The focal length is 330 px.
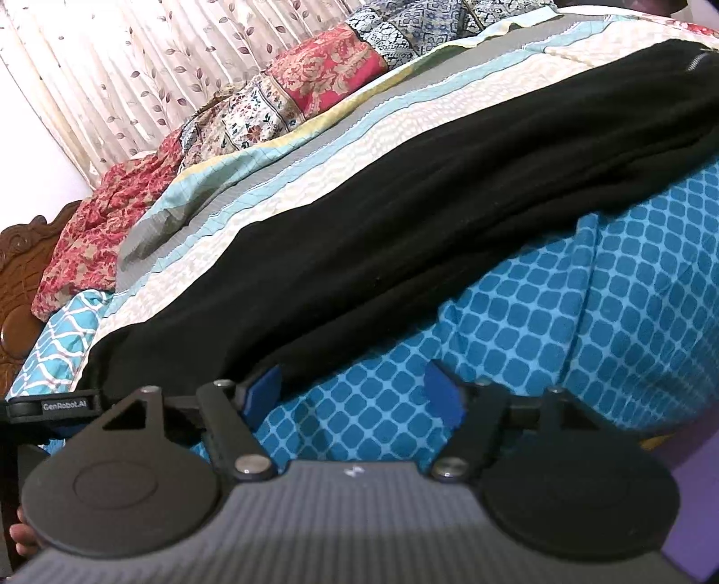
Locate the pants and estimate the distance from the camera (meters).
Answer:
(404, 215), 0.162 meters

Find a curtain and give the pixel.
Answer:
[112,67]

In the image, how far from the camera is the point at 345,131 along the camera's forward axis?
0.48 metres

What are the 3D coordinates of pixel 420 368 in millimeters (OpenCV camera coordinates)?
(30, 35, 140)

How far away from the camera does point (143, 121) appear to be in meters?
1.06

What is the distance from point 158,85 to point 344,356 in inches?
54.88

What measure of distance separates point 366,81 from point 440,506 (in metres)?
0.73

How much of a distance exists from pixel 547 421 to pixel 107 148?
1618mm

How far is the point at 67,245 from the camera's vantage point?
0.85 m

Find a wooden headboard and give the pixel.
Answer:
(17,279)

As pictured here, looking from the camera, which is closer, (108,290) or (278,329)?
(278,329)

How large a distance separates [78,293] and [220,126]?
0.63 metres

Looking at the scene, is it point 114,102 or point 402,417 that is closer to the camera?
point 402,417

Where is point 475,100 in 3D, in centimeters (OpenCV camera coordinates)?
(12.9, -19.5, 29.8)

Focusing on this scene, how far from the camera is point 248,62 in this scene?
101.5cm

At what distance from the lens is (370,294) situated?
163 millimetres

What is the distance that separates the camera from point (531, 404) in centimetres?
7.8

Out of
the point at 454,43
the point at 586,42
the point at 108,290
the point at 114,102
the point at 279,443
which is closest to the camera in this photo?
the point at 279,443

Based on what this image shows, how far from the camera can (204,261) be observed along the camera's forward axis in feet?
1.46

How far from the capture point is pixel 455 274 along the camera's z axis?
0.501 feet
